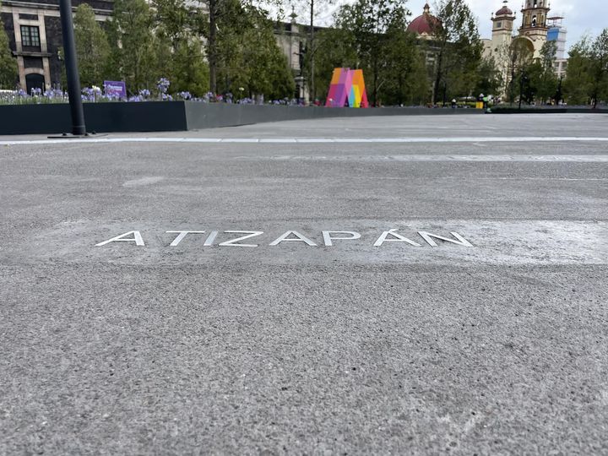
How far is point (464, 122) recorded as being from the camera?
2928 centimetres

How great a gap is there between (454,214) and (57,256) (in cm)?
345

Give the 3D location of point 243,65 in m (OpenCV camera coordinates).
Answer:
(-2.99, -8.05, 26.12)

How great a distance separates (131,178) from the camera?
7.23 m

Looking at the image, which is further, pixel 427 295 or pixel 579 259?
pixel 579 259

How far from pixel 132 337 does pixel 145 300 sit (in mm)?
481

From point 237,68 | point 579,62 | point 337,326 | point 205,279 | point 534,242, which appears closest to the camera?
point 337,326

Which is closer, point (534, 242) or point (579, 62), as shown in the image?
point (534, 242)

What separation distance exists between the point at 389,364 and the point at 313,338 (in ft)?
1.31

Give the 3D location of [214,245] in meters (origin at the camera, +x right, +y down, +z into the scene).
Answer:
(-0.67, 0.13, 3.99)

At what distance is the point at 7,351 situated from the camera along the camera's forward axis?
230 cm

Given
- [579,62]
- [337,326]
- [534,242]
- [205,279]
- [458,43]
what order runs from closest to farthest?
[337,326], [205,279], [534,242], [458,43], [579,62]

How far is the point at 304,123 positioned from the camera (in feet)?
86.2

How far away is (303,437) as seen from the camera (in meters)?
1.72

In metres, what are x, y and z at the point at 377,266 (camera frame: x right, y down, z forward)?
(0.49, 0.25, 3.46)

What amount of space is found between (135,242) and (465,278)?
7.96 ft

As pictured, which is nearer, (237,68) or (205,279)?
(205,279)

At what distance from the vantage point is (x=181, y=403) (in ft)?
6.25

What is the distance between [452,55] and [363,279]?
67851 mm

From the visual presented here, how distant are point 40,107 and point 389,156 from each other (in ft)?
39.0

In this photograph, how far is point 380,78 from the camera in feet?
190

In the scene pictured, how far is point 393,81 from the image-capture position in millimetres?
62406

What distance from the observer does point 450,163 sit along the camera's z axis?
8836 millimetres
